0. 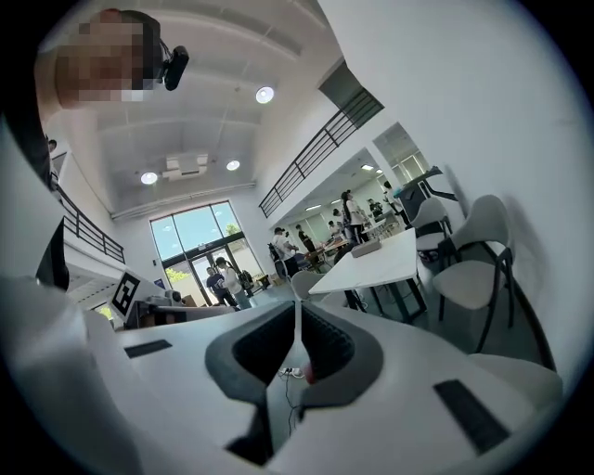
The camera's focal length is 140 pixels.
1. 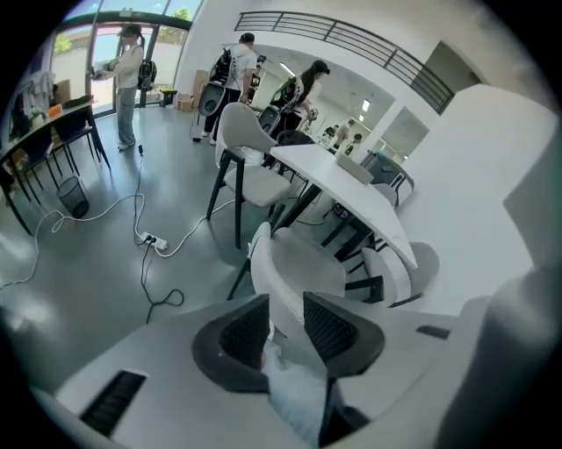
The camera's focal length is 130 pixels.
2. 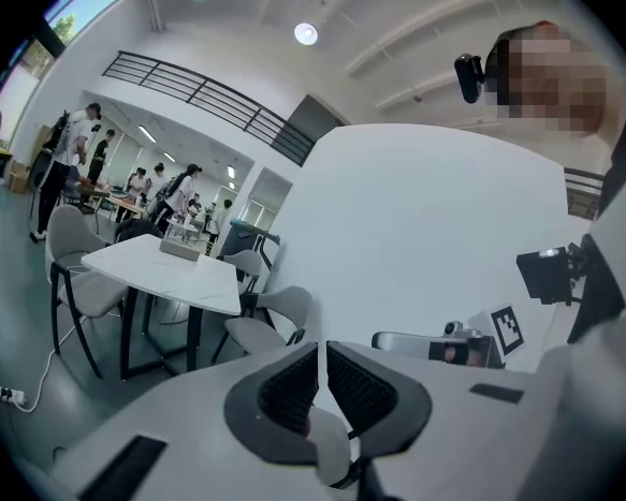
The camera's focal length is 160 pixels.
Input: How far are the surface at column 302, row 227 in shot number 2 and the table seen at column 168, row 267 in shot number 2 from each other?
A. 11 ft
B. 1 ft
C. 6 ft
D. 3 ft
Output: C. 6 ft
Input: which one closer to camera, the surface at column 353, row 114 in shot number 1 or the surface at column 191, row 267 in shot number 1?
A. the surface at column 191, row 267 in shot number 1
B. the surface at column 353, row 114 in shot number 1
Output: A. the surface at column 191, row 267 in shot number 1
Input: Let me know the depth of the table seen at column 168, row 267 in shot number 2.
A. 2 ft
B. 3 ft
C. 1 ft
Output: A. 2 ft
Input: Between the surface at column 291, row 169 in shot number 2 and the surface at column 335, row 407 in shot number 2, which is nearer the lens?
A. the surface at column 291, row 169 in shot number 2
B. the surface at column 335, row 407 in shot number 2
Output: B. the surface at column 335, row 407 in shot number 2
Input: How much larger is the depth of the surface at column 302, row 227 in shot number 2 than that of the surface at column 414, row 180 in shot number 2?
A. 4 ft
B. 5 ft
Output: A. 4 ft
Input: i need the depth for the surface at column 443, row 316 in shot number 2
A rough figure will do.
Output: 2 ft
